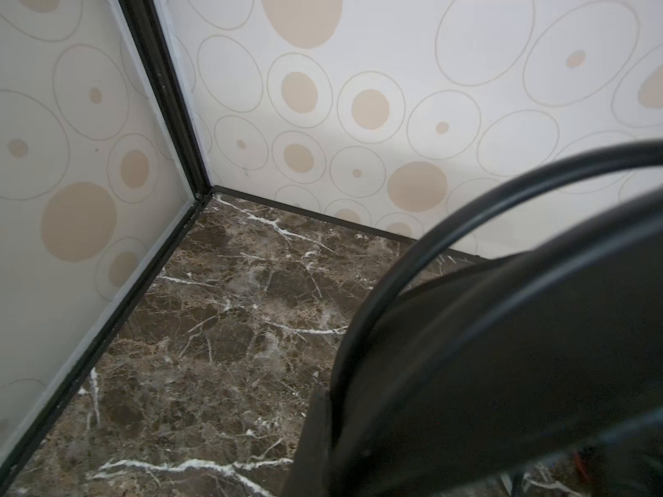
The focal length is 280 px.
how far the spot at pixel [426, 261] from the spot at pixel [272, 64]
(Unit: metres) 0.432 metres
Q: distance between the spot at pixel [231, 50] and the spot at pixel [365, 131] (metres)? 0.223 metres
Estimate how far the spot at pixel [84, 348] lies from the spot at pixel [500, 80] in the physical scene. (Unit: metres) 0.689 metres
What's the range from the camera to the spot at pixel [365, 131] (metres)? 0.448 metres
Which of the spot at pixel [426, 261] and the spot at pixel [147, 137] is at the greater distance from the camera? the spot at pixel [147, 137]
